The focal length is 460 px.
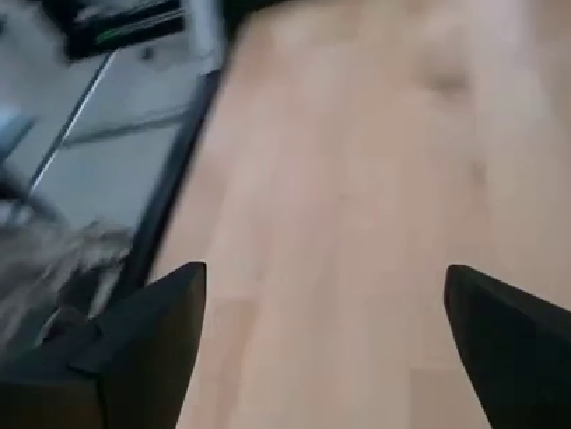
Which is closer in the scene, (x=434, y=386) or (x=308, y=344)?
(x=434, y=386)

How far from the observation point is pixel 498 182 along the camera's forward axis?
10.44 inches

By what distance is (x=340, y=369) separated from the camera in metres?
0.24

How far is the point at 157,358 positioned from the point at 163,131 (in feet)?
1.35

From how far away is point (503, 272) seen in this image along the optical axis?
0.23 meters

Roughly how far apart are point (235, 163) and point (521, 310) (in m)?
0.31

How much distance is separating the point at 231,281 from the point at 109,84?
0.40 metres

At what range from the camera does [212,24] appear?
1.570ft

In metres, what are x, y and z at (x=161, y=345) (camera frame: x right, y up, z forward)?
(-0.021, -0.023, 0.079)

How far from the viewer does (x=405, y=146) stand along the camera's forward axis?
31.1 cm

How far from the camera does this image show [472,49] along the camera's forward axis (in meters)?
0.34

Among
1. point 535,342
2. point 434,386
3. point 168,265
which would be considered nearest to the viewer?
point 535,342

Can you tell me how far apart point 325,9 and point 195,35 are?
0.14m

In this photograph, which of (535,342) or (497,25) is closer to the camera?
(535,342)

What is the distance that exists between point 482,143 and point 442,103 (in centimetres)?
5.0

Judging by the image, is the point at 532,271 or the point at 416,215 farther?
the point at 416,215

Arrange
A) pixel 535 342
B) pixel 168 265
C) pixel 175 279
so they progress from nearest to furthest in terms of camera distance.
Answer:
pixel 535 342 < pixel 175 279 < pixel 168 265

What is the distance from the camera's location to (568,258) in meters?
0.23

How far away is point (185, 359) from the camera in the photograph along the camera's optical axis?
92 mm

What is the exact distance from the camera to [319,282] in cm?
27.6

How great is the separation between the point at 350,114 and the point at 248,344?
0.19 m

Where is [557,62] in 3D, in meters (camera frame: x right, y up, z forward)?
(0.183, 0.102, 0.300)

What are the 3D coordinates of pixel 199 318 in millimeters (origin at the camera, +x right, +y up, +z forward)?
(-19, -23, 102)
